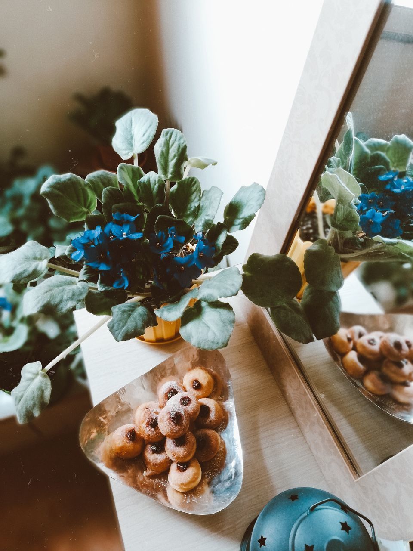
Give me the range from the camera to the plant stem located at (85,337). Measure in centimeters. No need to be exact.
Roughly 68 centimeters.
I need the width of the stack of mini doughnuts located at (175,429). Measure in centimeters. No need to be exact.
Roughly 16 centimeters.
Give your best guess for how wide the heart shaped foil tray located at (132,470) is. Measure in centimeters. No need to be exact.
Roughly 21 centimeters.
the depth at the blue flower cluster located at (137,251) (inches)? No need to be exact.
Roughly 24 inches.
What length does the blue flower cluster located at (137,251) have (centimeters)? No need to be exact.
Roughly 18 centimeters.
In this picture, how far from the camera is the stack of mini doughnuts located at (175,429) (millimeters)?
Roughly 637 millimeters.
